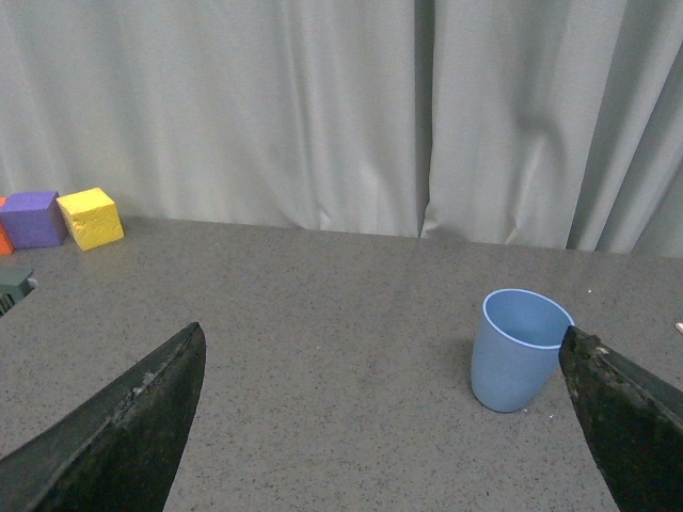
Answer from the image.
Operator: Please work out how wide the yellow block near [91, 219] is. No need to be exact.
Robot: 7 cm
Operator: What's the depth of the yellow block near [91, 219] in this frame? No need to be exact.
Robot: 60 cm
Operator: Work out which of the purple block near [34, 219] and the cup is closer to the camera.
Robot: the cup
